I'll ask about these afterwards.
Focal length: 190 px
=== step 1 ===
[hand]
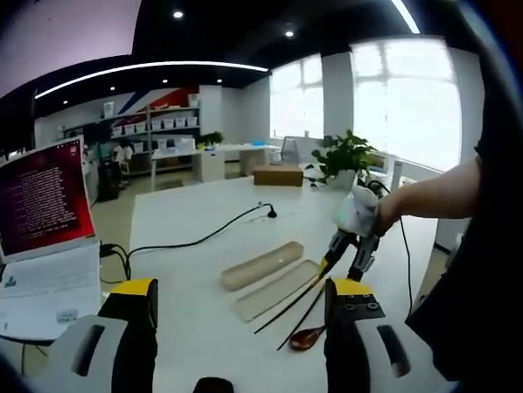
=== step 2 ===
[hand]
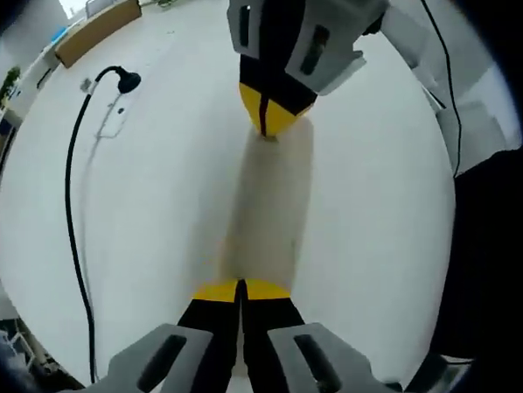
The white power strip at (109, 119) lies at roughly 7 in from the camera.
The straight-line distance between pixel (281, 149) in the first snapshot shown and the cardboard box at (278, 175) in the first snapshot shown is 92 in.
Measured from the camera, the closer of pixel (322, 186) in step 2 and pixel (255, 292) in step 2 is pixel (255, 292) in step 2.
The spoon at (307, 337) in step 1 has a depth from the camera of 10 in.
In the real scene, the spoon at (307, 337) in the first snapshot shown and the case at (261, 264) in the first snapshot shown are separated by 9 in, point to point.
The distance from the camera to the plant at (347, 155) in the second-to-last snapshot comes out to 41 in.
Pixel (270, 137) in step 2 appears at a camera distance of 7 in.
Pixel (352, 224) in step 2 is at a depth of 6 in.
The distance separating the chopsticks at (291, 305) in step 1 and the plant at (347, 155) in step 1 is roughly 38 in.
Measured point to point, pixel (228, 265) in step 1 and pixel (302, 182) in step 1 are 31 in apart.
